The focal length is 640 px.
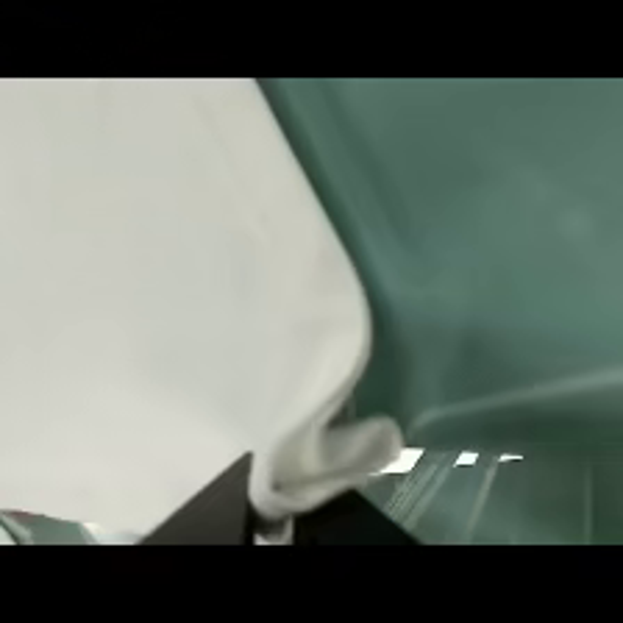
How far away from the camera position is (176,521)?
0.14 m
